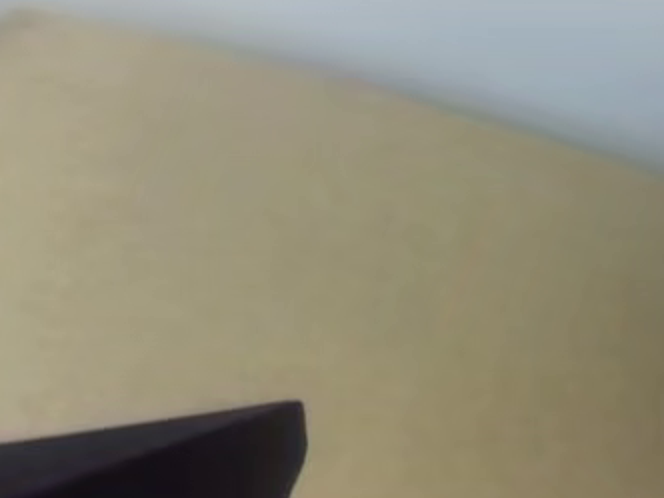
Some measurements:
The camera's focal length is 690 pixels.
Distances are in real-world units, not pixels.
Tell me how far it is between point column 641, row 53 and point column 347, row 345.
Estimated: 47.0 centimetres.
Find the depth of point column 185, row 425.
I'd estimate 8.4 centimetres.
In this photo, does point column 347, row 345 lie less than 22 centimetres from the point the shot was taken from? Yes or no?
no
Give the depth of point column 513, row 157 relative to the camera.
The depth is 45.8 centimetres.
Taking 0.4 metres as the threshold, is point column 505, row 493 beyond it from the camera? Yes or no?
no
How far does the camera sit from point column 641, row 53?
That's 59.3 centimetres.
